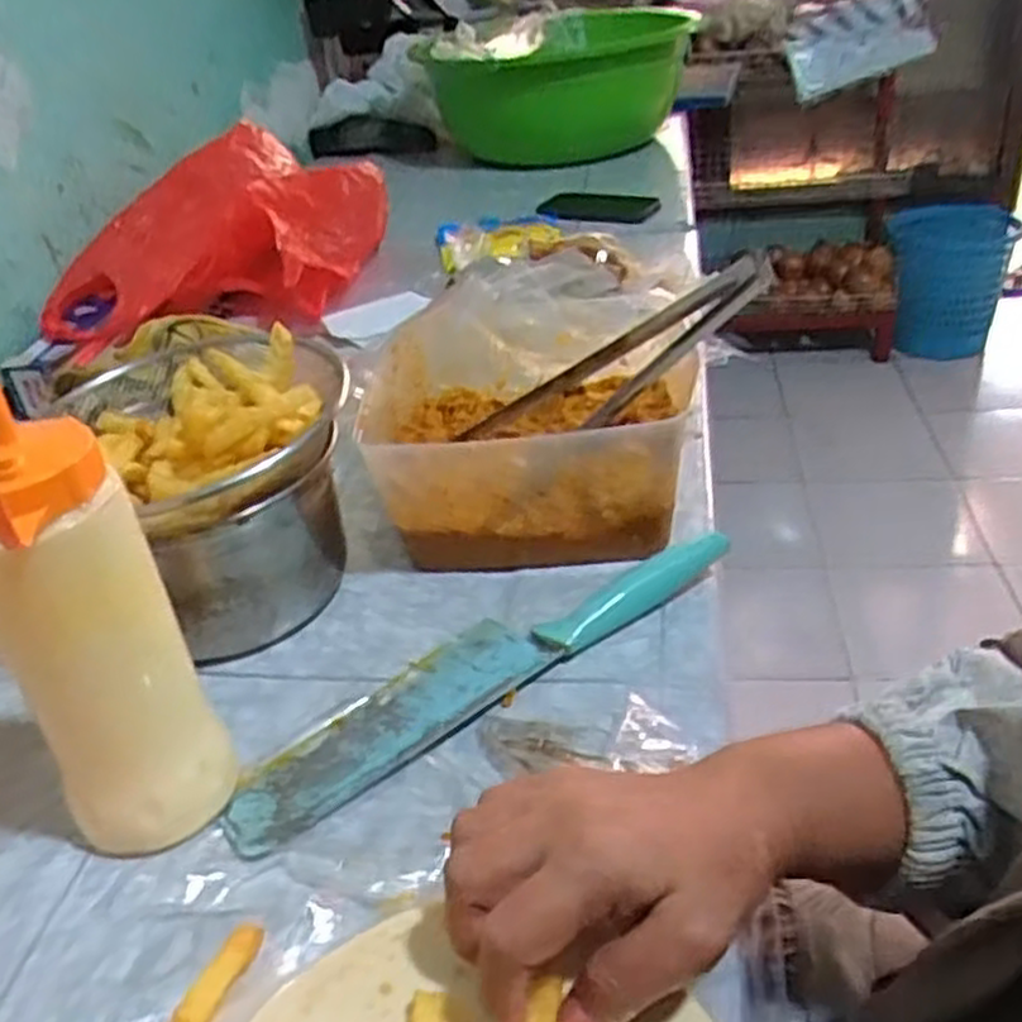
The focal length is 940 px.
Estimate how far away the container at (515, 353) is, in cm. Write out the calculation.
Opposite edges: (356, 416), (690, 416)
Actual size ≈ 23.2 cm
Size in the image = 690 - 356 = 334 px
Depth = focal length · actual size / size in the image = 940 · 23.2 / 334 = 65.3 cm
